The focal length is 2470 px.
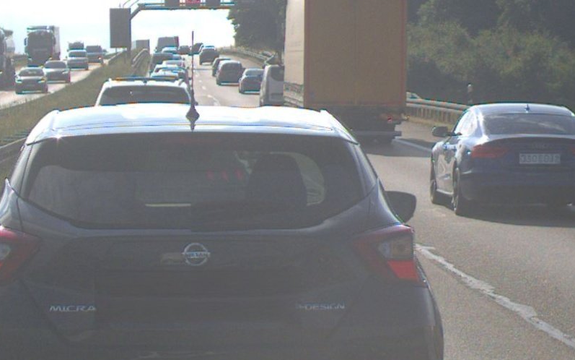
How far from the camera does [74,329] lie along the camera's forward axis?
27.0ft

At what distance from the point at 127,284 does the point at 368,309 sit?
81 cm

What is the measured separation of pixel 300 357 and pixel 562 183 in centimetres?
2135

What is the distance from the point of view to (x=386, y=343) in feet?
27.1

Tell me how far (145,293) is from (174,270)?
0.63 feet

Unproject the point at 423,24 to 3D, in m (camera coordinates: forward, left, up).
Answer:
(60.52, -3.35, 3.78)

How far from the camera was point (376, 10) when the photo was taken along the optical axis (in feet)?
200

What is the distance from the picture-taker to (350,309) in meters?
8.33

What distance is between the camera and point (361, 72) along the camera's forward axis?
60.9m

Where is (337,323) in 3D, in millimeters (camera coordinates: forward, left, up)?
(8264, -167, -475)

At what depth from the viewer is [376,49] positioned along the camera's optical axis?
6089 cm

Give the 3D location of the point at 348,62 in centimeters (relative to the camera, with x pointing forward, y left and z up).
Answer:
(6090, -149, 286)

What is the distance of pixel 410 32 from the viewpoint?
60.9 meters

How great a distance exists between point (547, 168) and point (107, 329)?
21464 mm

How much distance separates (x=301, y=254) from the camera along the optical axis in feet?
26.8

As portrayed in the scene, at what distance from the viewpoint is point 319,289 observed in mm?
8251
